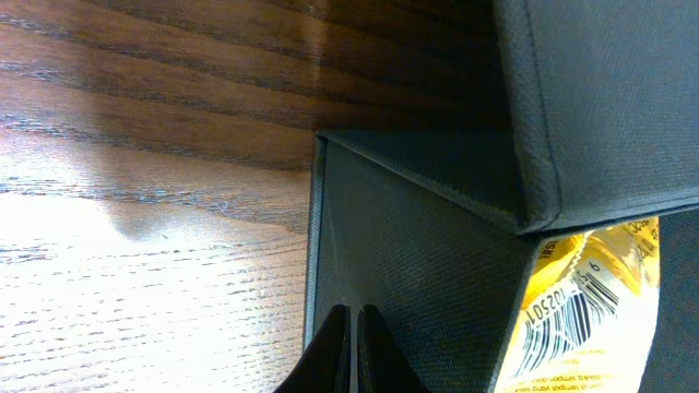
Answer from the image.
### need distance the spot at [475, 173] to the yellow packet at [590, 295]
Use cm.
About 4.4 centimetres

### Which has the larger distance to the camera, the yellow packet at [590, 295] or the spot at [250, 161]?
The spot at [250, 161]

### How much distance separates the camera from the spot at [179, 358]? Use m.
About 0.125 metres

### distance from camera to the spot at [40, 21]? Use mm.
About 79 millimetres

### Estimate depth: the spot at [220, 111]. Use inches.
About 4.0 inches

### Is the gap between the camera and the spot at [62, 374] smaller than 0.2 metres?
Yep

